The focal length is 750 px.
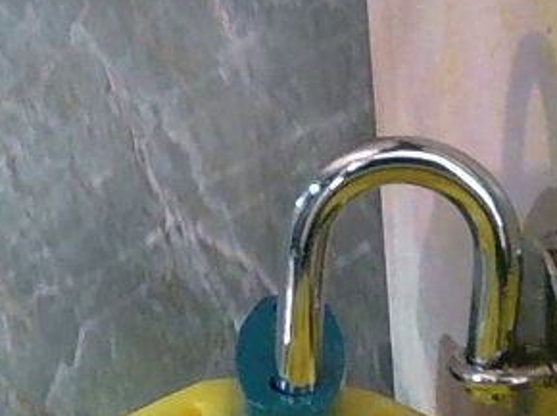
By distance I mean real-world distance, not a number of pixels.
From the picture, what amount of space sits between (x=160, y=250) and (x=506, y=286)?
0.200 ft

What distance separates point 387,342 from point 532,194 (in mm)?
52

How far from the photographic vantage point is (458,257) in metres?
0.097

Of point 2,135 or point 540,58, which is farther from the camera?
point 2,135

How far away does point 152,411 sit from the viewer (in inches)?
3.33

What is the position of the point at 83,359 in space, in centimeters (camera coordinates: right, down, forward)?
(-2.9, 2.2, 11.4)

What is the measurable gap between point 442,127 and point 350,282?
0.111 feet

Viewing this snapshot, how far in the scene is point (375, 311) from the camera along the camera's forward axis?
12.3 centimetres

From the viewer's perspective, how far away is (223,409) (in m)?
0.087

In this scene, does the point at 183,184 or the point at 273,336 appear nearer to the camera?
the point at 273,336

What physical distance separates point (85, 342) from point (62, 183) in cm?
2.4

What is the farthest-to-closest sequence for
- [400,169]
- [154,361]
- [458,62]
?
[154,361] → [458,62] → [400,169]

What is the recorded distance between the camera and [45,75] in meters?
0.116

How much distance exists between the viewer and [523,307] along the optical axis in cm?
7.4

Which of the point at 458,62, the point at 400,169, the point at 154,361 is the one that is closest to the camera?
the point at 400,169

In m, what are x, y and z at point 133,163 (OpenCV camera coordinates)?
(-0.022, -0.007, 0.117)

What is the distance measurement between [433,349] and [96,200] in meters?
0.055

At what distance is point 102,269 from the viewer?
4.55 inches

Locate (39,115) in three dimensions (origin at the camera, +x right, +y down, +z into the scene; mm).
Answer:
(-36, -14, 115)

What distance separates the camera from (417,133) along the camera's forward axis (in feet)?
0.358

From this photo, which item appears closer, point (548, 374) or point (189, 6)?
point (548, 374)

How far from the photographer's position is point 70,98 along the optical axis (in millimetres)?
116

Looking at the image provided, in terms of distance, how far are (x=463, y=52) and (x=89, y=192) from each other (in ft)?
0.196
